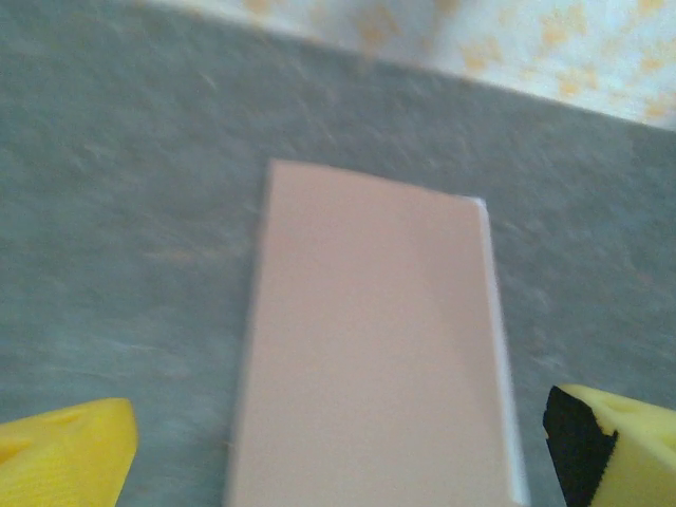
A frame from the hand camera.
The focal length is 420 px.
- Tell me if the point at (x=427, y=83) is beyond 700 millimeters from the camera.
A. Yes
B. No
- B.
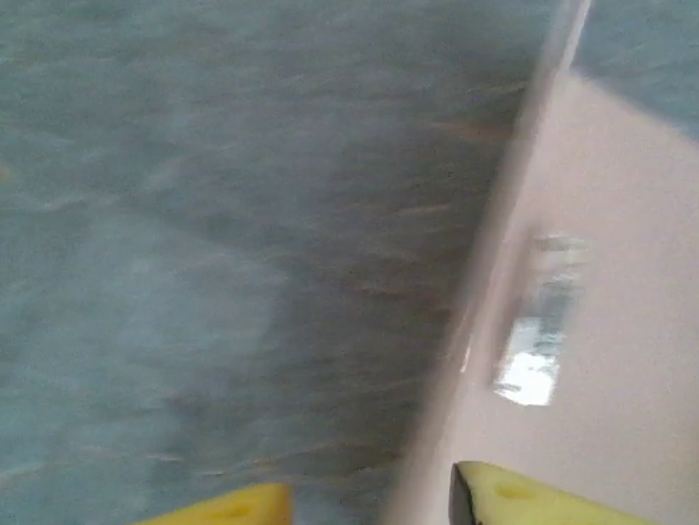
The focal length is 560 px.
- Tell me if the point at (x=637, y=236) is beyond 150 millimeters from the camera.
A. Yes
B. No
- A.
